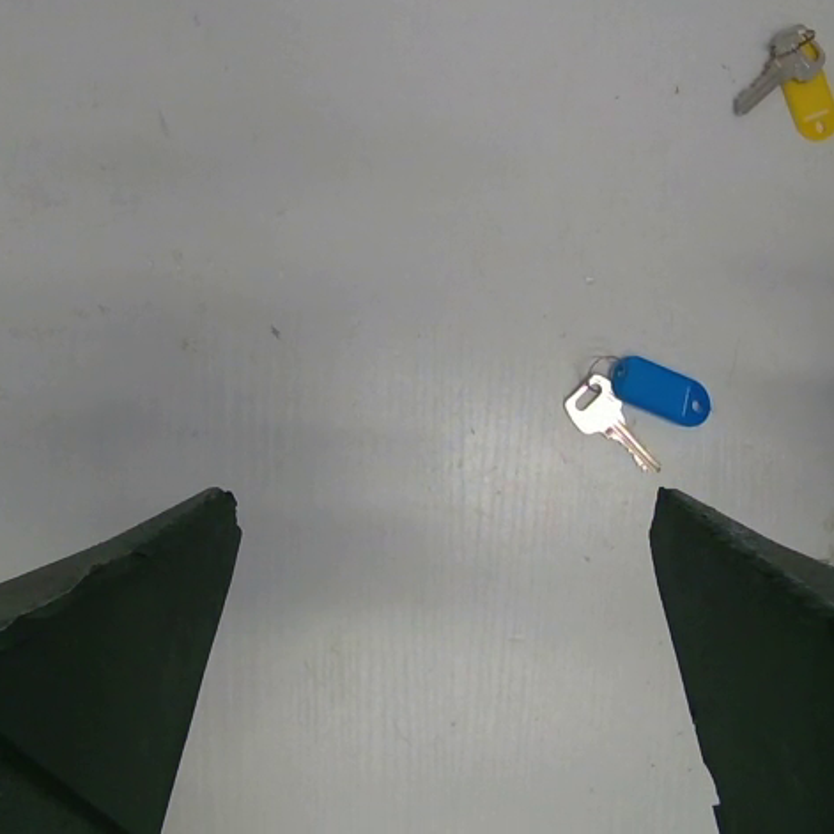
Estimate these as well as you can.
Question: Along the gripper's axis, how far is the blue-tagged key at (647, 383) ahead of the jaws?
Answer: 12.3 cm.

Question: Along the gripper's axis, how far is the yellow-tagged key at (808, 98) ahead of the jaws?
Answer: 24.1 cm.

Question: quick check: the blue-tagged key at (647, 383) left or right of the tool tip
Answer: Right.

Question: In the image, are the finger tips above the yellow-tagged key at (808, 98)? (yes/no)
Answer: No.

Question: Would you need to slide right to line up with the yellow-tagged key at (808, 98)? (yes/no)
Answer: Yes.

